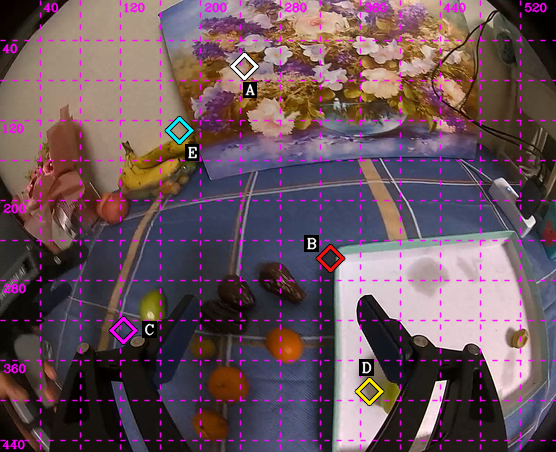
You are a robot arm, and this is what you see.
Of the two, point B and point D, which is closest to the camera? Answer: point D
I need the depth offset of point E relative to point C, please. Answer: 17.4 cm
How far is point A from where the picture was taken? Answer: 26.5 cm
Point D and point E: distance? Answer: 57.5 cm
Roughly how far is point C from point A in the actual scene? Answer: 46.4 cm
